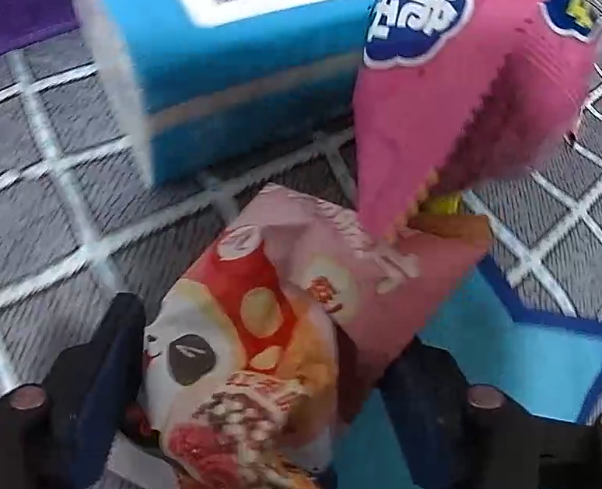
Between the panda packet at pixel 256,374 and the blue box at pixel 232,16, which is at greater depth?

blue box

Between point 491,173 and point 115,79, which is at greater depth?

point 115,79

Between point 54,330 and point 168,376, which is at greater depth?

point 54,330

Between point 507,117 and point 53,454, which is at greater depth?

point 507,117

